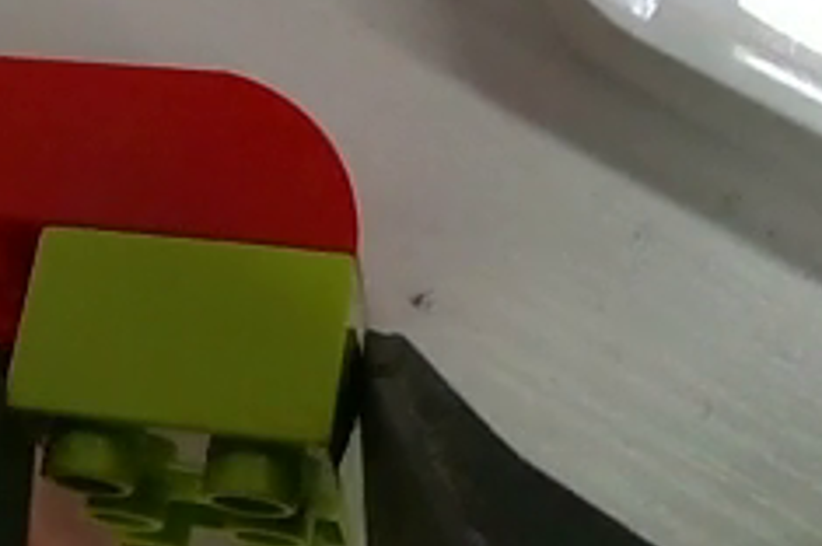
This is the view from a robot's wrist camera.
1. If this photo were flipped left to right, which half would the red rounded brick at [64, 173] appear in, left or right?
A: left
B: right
B: right
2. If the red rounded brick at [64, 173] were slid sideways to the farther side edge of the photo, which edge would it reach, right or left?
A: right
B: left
A: right
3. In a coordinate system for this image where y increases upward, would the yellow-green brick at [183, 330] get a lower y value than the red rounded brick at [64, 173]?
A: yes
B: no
A: yes
